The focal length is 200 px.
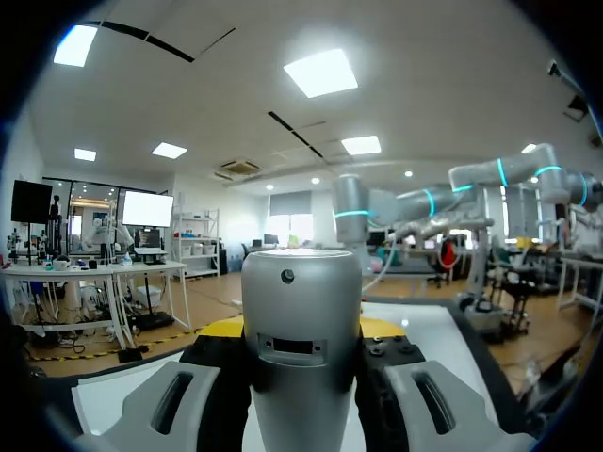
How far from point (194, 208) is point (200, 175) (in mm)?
853

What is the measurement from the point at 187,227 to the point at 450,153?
6024mm

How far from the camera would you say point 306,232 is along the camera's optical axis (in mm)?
5452

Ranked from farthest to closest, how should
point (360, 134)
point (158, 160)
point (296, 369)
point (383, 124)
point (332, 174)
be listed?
point (332, 174) > point (158, 160) > point (360, 134) > point (383, 124) > point (296, 369)

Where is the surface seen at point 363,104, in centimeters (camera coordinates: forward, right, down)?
(203.7, 70.9, -158.9)

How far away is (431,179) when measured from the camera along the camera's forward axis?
4198 millimetres

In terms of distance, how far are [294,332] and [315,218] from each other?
534.8cm

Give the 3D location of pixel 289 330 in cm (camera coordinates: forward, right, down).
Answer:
(6.6, -0.6, 3.6)

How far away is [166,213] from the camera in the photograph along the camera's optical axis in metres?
1.847

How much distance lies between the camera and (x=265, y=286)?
2.77 inches

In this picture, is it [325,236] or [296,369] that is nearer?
[296,369]

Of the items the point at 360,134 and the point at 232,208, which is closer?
the point at 360,134

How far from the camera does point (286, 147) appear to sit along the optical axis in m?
3.335

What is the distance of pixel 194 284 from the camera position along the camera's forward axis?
3.620m

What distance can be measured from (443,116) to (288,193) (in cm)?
448.8

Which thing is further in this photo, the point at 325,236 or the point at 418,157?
the point at 325,236

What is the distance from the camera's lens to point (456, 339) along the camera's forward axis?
34.7cm

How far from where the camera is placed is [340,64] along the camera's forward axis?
1.327 m

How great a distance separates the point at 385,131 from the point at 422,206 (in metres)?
2.649

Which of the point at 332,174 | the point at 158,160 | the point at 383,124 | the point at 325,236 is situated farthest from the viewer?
the point at 325,236

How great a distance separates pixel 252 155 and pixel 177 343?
133.00 inches

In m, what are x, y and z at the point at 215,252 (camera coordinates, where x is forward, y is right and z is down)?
(4.796, -2.353, 0.517)

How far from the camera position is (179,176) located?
4.090m
